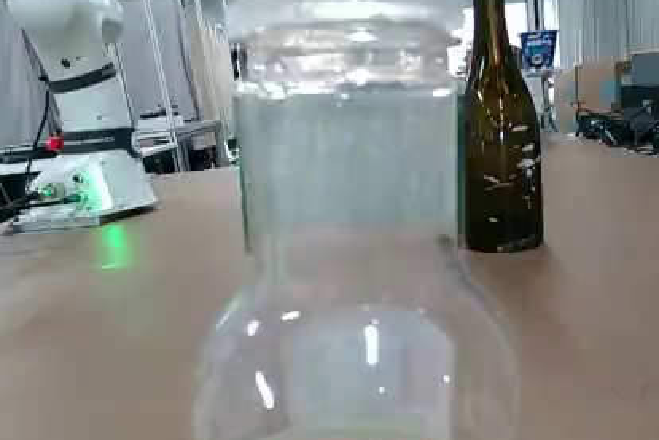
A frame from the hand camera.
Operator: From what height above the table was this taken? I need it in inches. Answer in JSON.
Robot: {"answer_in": 7.0}
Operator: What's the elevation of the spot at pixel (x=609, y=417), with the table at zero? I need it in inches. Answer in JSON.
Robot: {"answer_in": 0.0}
